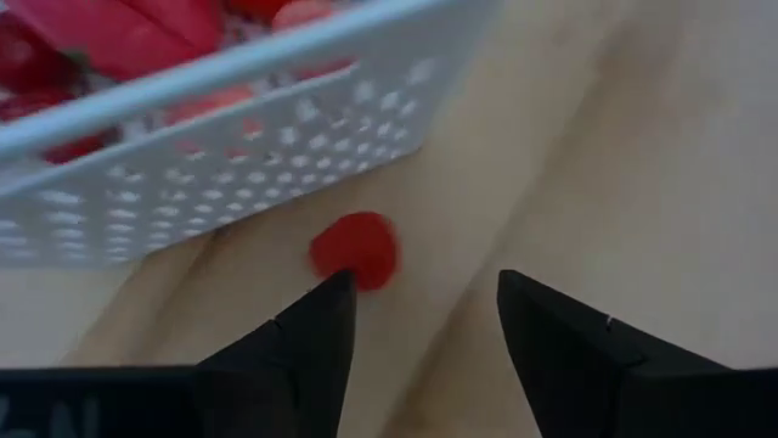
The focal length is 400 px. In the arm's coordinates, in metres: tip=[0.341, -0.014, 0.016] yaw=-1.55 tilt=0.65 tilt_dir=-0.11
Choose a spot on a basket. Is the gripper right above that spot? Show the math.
Basket: pixel (99, 211)
Where the gripper would land: (416, 299)
Error right in the image ≈ -0.071 m
Error up in the image ≈ 0.010 m
Image right, in the arm's axes = (cos(yaw), sin(yaw)) = (cos(-1.55), sin(-1.55)) = (0.021, -1.000)
Image up, in the arm's axes = (-sin(yaw), cos(yaw)) = (1.000, 0.021)
Move = error right · image right + error up · image up = -0.071 · (0.021, -1.000) + 0.010 · (1.000, 0.021) = (0.009, 0.071) m
New position = tip + move = (0.341, -0.014) + (0.009, 0.071) = (0.350, 0.057) m
Length of the move = √(0.009² + 0.071²) = 0.072 m
Lined up (within 0.02 m)? 0.072 ≥ 0.02, so no
